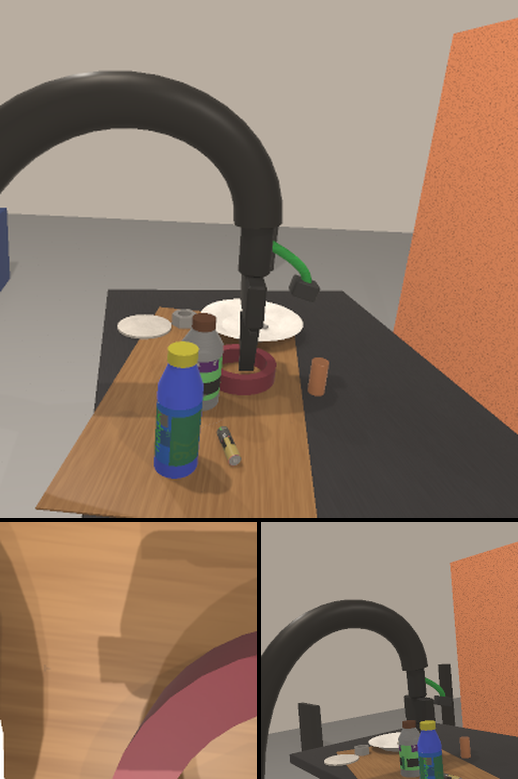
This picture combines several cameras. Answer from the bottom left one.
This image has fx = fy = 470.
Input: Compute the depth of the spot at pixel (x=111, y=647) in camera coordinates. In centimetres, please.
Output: 13.4 centimetres, roughly.
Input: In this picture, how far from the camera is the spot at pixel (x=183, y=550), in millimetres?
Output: Depth: 121 millimetres.
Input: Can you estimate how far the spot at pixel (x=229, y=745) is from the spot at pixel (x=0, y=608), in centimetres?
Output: Estimated: 7.2 centimetres.
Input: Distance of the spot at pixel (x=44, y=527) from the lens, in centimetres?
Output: About 13.0 centimetres from the camera.
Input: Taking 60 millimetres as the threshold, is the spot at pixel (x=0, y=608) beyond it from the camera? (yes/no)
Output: Yes
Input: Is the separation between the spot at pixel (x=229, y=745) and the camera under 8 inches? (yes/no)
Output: Yes
